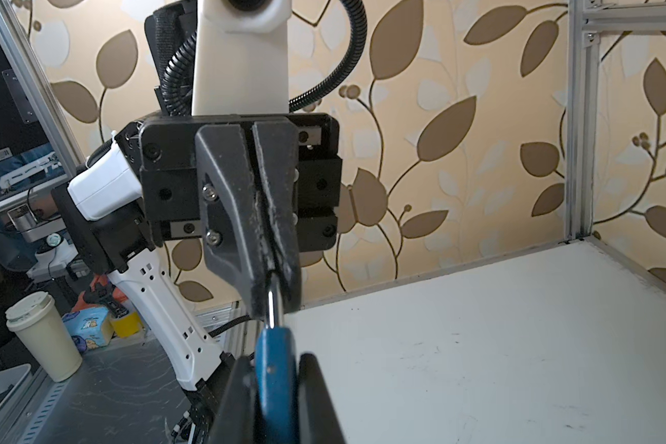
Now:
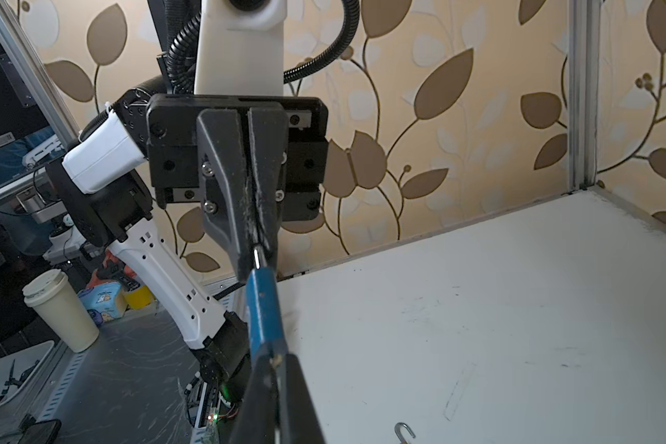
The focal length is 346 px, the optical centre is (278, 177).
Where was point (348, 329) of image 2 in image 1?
[345, 372]
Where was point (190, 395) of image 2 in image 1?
[177, 437]
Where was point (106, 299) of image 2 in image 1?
[92, 325]
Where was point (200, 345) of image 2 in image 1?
[193, 387]
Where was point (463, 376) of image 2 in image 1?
[465, 432]
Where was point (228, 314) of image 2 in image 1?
[224, 355]
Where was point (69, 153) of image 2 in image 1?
[74, 178]
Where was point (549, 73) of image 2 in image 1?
[548, 124]
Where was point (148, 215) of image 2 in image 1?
[150, 245]
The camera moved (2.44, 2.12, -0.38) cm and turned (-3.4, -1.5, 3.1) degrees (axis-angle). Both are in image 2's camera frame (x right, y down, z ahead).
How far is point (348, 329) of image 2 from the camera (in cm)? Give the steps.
Same point in image 1: (345, 372)
Lens distortion: small, but non-square pixels can throw off triangulation
Depth by eye ≈ 64.1 cm
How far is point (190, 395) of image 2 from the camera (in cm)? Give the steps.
Same point in image 1: (177, 437)
Lens distortion: small, but non-square pixels can throw off triangulation
Depth by eye ≈ 62.0 cm
